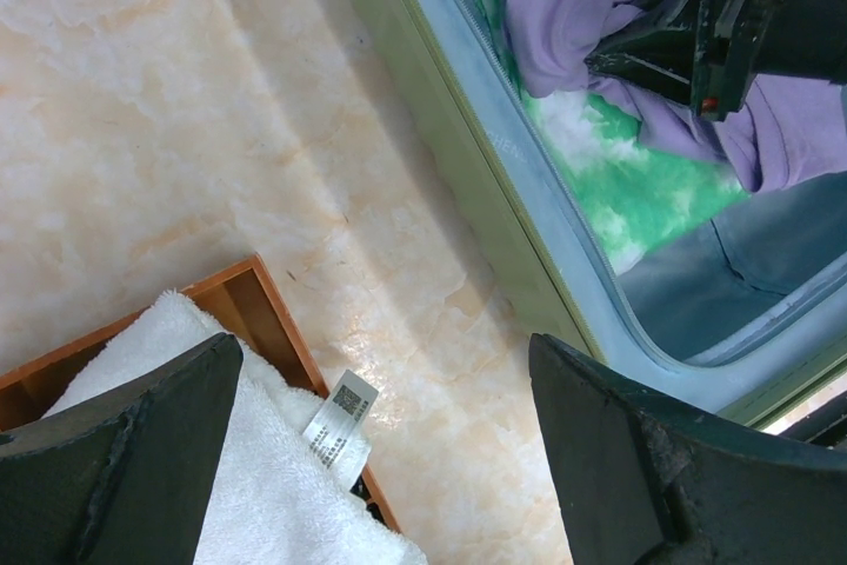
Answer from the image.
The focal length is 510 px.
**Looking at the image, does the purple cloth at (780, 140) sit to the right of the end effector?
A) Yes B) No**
A

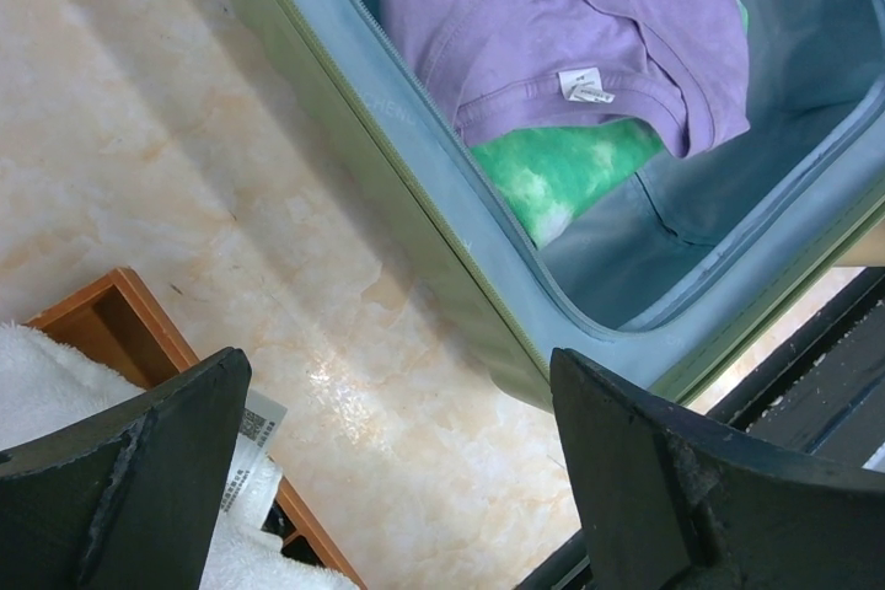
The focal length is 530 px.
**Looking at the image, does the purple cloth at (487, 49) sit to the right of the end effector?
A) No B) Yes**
B

